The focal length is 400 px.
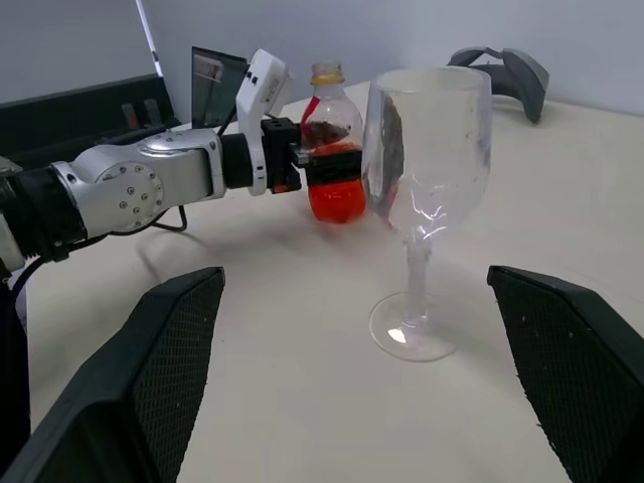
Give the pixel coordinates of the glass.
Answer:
[428, 170]

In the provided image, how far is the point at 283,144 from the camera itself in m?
0.343

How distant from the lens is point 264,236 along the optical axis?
398 mm

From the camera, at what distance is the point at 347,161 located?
356 millimetres

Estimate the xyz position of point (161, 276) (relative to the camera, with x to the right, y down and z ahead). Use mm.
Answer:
(-143, 31, 362)

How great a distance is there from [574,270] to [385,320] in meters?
0.162

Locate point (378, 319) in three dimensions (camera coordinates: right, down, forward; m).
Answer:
(0.046, 0.057, 0.294)

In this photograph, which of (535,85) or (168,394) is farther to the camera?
(535,85)

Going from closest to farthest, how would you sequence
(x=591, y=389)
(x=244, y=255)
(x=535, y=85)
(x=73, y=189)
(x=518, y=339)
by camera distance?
(x=591, y=389) → (x=518, y=339) → (x=73, y=189) → (x=244, y=255) → (x=535, y=85)

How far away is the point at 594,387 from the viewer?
2.57 inches

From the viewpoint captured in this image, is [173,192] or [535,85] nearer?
[173,192]

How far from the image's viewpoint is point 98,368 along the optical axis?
0.060m

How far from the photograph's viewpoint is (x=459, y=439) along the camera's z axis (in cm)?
21.6

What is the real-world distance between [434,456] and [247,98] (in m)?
0.288

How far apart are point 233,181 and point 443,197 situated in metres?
0.197

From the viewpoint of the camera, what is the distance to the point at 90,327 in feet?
1.038

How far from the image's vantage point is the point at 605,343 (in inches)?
2.51

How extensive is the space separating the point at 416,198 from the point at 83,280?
1.046 feet
